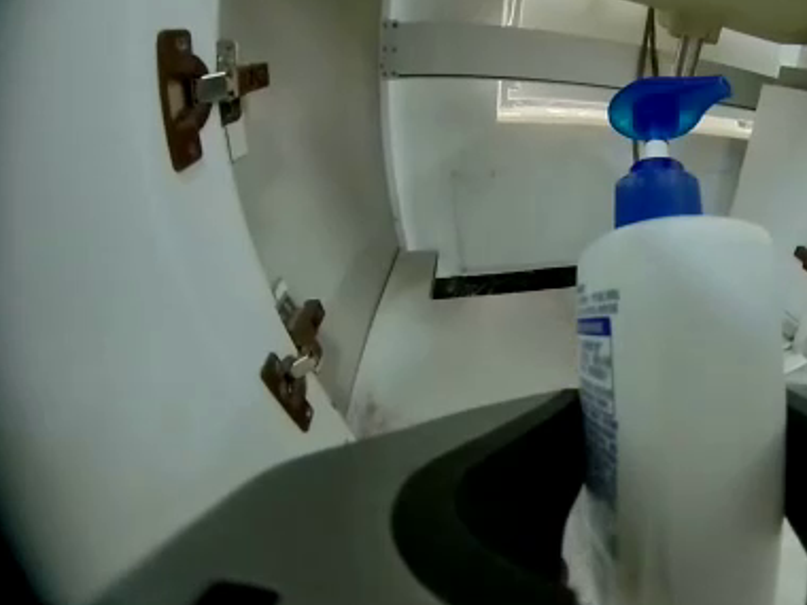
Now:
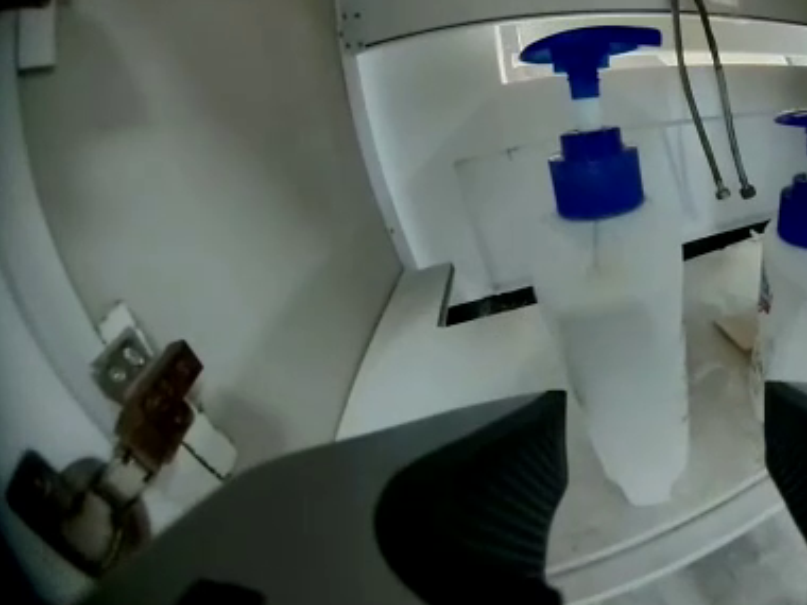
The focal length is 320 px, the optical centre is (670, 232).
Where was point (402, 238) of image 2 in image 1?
[401, 226]
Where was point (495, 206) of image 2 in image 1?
[475, 211]
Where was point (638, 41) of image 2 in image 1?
moved
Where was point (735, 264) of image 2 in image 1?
hidden
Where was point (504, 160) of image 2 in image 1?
[487, 178]
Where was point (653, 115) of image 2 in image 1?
[607, 162]
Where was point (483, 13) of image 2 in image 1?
[491, 71]
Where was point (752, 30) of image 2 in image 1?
hidden
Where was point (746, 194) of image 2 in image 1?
hidden
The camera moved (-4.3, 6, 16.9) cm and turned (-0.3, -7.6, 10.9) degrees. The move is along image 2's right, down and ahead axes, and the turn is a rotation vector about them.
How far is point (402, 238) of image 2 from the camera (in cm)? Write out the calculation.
In image 1: (401, 226)
Lens distortion: too large to triangulate
Estimated depth ~ 36.5 cm
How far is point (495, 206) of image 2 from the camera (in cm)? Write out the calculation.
In image 1: (475, 211)
Lens distortion: too large to triangulate
Estimated depth ~ 44.9 cm
